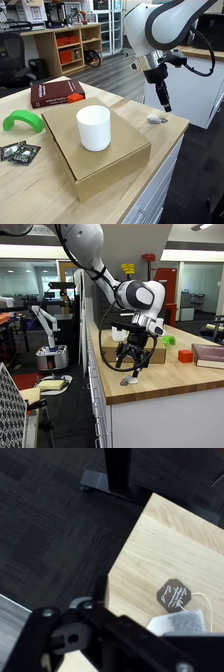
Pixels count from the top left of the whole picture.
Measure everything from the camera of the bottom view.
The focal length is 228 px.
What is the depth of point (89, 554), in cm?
107.1
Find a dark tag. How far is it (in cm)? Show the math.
Location: (174, 595)
Endpoints: (163, 607), (184, 584)
Size in pixels = √((184 - 163)² + (607 - 584)²) = 31 px
Physical size ≈ 2.9 cm
Distance from the camera = focal length · physical size / size in pixels = 228 · 2.9 / 31 = 21.3 cm
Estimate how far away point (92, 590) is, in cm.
105.5
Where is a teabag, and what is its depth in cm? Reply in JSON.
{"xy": [186, 621], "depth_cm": 20.6}
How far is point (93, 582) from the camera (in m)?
1.059
